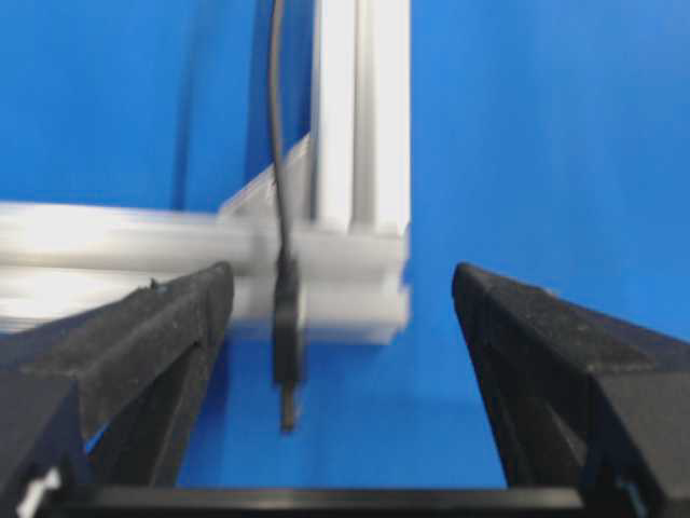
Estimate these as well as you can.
(1) i need the depth for the spot at pixel (x=150, y=360)
Solution: The spot at pixel (x=150, y=360) sits about 0.103 m away.
(2) Check: the spot at pixel (x=319, y=341) nearer than 0.5 m to camera? Yes or no?
Solution: Yes
(3) Looking at this photo, what's the depth of the spot at pixel (x=384, y=349)?
Solution: It's 0.237 m away.
(4) Find the distance between the spot at pixel (x=157, y=185) and the spot at pixel (x=319, y=341).
Solution: Straight line: 0.078 m.
(5) Guess how far the spot at pixel (x=432, y=242) is from the lens.
Solution: The camera is 0.251 m from the spot at pixel (x=432, y=242).
(6) Now find how far the spot at pixel (x=101, y=188) is from the spot at pixel (x=432, y=242).
Solution: Just about 0.118 m.
